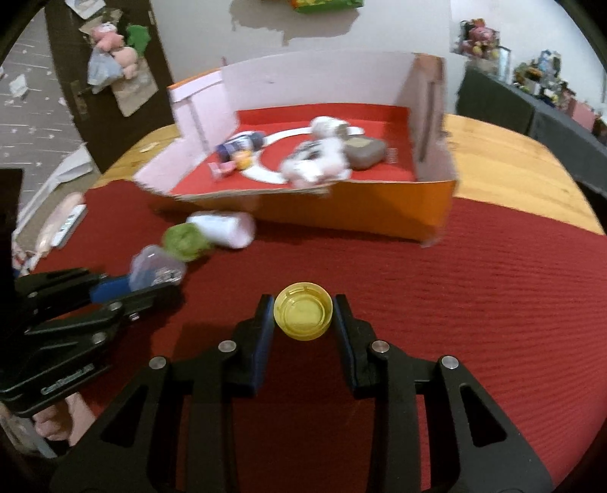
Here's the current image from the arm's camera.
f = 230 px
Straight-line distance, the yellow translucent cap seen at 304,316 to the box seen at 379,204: 0.07 meters.
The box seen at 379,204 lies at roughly 0.12 meters from the camera.
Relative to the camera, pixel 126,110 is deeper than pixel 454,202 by 0.76 meters.
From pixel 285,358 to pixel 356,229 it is 0.10 meters.
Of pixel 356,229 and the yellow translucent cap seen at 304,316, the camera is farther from pixel 356,229.
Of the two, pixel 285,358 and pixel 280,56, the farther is pixel 280,56.
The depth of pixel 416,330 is 0.11 meters.
